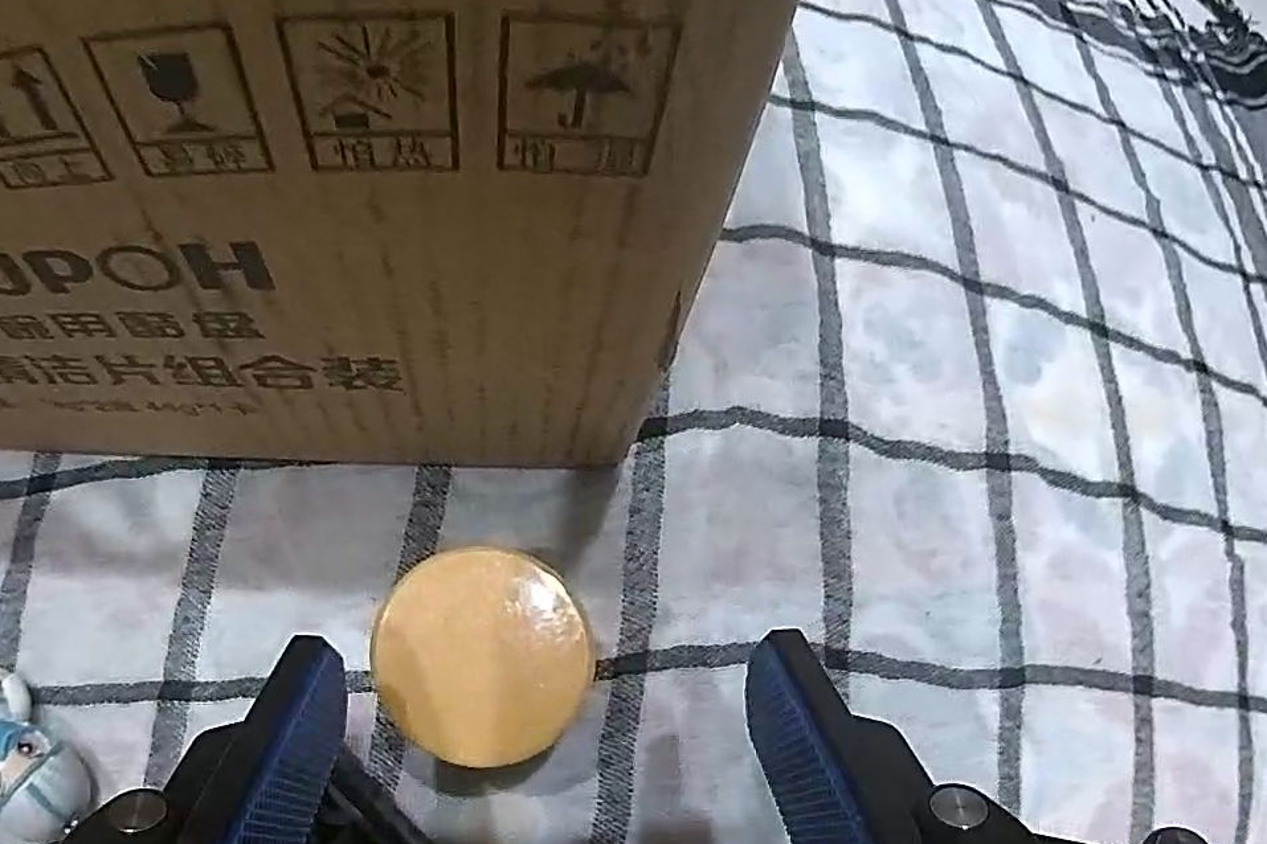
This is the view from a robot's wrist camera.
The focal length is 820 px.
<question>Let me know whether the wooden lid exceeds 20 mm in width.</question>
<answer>yes</answer>
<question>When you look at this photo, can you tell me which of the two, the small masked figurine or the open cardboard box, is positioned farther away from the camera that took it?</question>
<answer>the small masked figurine</answer>
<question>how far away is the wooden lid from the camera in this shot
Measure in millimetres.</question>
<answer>roughly 139 mm</answer>
